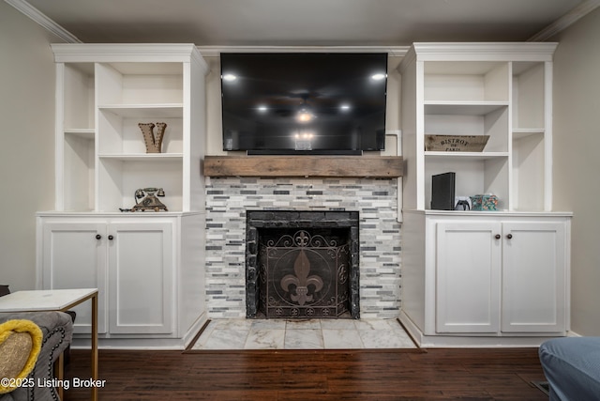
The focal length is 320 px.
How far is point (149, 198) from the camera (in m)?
2.520
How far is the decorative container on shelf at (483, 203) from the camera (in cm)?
250.8
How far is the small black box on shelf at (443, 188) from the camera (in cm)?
241.2
